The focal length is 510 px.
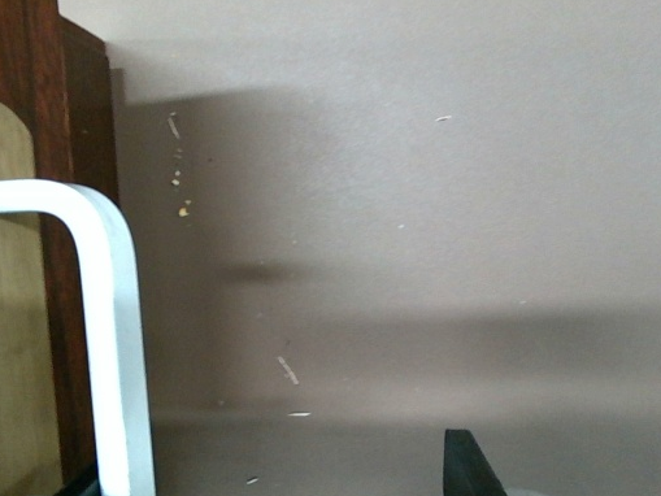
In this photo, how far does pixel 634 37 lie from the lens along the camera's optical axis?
224 millimetres

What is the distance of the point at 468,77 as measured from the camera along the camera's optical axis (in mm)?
237

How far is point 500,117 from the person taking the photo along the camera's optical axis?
236 mm

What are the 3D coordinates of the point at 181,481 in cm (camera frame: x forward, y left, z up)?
(27.9, 8.4, -13.0)

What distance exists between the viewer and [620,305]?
233 millimetres

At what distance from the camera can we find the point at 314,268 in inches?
10.11

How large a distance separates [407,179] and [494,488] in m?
0.158

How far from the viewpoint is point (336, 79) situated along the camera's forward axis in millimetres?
248

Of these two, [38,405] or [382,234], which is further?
[382,234]

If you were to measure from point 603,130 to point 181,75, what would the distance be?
0.208m

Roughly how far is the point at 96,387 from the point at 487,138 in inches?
7.72

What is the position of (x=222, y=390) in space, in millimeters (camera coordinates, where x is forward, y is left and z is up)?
(271, 58, -77)

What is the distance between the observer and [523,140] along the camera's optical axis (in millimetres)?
235

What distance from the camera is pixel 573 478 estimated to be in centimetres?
24.2

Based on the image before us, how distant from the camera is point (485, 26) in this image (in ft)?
0.769

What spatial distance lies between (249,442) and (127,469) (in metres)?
0.162

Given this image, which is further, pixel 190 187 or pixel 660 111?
pixel 190 187

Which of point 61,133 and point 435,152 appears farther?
point 435,152

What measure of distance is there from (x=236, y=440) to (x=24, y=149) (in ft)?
0.626

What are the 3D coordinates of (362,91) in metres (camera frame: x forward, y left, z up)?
(0.246, -0.016, 0.076)

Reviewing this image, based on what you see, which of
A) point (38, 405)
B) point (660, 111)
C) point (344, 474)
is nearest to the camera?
point (38, 405)

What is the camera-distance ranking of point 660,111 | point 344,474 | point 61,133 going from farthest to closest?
point 344,474 > point 660,111 > point 61,133

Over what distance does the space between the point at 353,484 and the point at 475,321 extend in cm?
10.7
